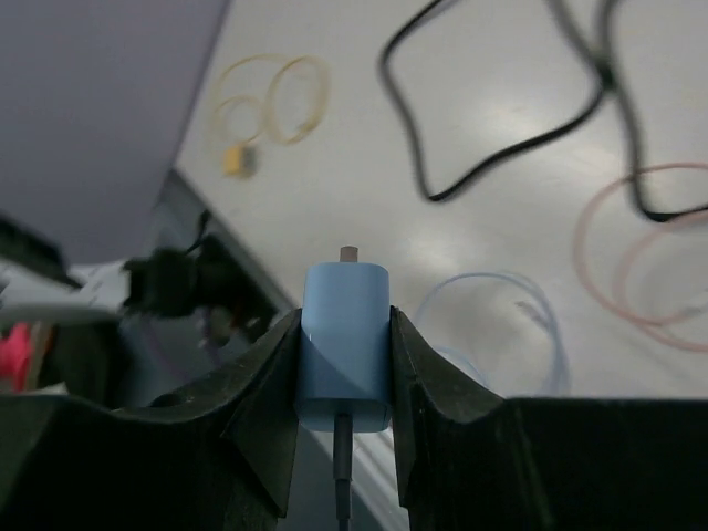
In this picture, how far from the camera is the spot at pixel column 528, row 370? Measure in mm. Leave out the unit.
370
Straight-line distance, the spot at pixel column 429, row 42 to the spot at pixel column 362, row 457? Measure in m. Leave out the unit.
0.449
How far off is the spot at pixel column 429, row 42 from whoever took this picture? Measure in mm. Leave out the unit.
443
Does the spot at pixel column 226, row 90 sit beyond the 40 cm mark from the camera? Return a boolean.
True
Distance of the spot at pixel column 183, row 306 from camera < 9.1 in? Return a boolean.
False
